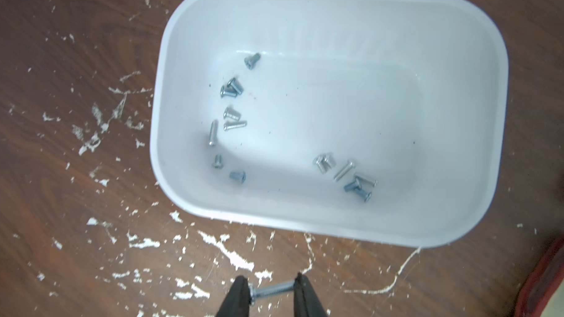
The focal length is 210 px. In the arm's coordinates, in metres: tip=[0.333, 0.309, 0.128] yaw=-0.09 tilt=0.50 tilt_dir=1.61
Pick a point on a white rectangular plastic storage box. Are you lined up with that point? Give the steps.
White rectangular plastic storage box: pixel (377, 79)
Where the gripper would land: (278, 227)
Offset right in the image ~ 0.097 m
Offset up in the image ~ 0.138 m
Image right, in the arm's axes = (cos(yaw), sin(yaw)) = (cos(-0.09), sin(-0.09)) = (0.996, -0.090)
Image up, in the arm's axes = (-sin(yaw), cos(yaw)) = (0.090, 0.996)
Move = offset right * image right + offset up * image up = 0.097 * (0.996, -0.090) + 0.138 * (0.090, 0.996) = (0.109, 0.129) m
Goal = tip + move = (0.333, 0.309) + (0.109, 0.129) = (0.442, 0.438) m
Length of the move = sqrt(0.109**2 + 0.129**2) = 0.169 m
Lined up (within 0.02 m)? 0.169 >= 0.02, so no
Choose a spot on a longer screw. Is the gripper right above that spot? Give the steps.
Longer screw: pixel (351, 165)
Where the gripper would land: (278, 227)
Offset right in the image ~ 0.072 m
Offset up in the image ~ 0.060 m
Image right, in the arm's axes = (cos(yaw), sin(yaw)) = (cos(-0.09), sin(-0.09)) = (0.996, -0.090)
Image up, in the arm's axes = (-sin(yaw), cos(yaw)) = (0.090, 0.996)
Move = offset right * image right + offset up * image up = 0.072 * (0.996, -0.090) + 0.060 * (0.090, 0.996) = (0.077, 0.053) m
Goal = tip + move = (0.333, 0.309) + (0.077, 0.053) = (0.410, 0.362) m
Length of the move = sqrt(0.077**2 + 0.053**2) = 0.093 m
Lined up (within 0.02 m)? 0.093 >= 0.02, so no
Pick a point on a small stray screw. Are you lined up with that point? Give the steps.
Small stray screw: pixel (231, 125)
Where the gripper would land: (278, 227)
Offset right in the image ~ -0.049 m
Offset up in the image ~ 0.098 m
Image right, in the arm's axes = (cos(yaw), sin(yaw)) = (cos(-0.09), sin(-0.09)) = (0.996, -0.090)
Image up, in the arm's axes = (-sin(yaw), cos(yaw)) = (0.090, 0.996)
Move = offset right * image right + offset up * image up = -0.049 * (0.996, -0.090) + 0.098 * (0.090, 0.996) = (-0.040, 0.102) m
Goal = tip + move = (0.333, 0.309) + (-0.040, 0.102) = (0.293, 0.411) m
Length of the move = sqrt((-0.040)**2 + 0.102**2) = 0.110 m
Lined up (within 0.02 m)? 0.110 >= 0.02, so no
